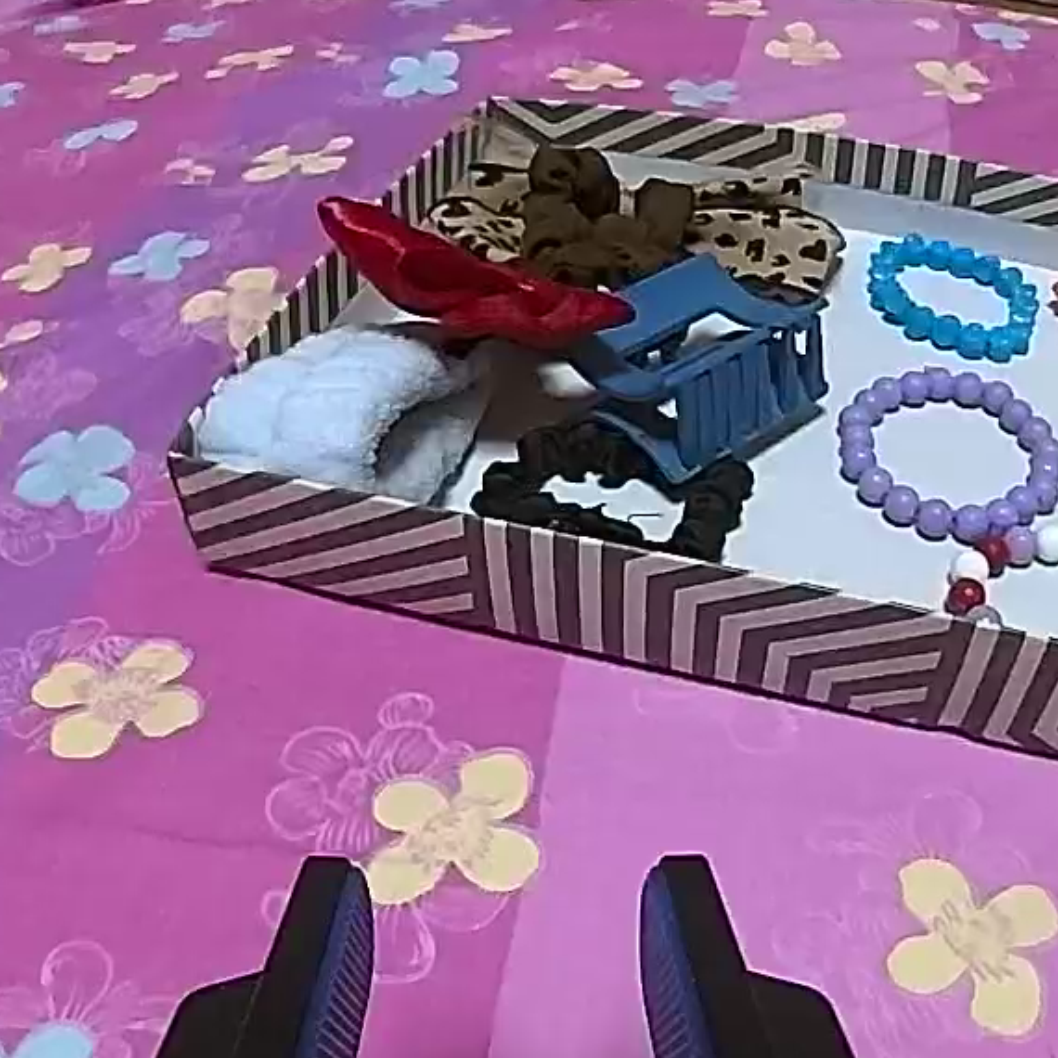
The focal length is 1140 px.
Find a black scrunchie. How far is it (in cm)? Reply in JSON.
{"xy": [613, 498], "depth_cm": 29.4}
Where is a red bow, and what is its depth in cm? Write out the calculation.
Position in the image: (463, 271)
Edges: (331, 241), (585, 336)
Size in pixels = sqrt((585 - 331)^2 + (336 - 241)^2) = 271 px
Actual size ≈ 6.6 cm
Depth = focal length * actual size / size in pixels = 1140 * 6.6 / 271 = 27.8 cm
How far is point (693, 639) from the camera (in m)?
0.24
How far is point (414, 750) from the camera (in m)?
0.25
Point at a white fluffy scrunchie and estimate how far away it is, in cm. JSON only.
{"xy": [333, 418], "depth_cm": 25.1}
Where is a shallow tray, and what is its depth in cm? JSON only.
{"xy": [804, 639], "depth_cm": 23.0}
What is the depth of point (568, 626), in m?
0.25
